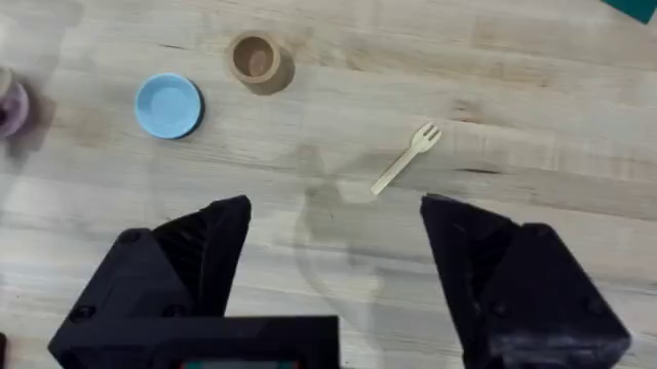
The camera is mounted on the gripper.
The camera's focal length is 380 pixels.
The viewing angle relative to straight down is 2 degrees.
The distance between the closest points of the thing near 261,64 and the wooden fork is 6.1 inches.
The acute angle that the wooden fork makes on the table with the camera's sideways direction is 44 degrees.
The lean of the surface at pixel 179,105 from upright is 89 degrees.
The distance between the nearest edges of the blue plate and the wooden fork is 8.8 inches.
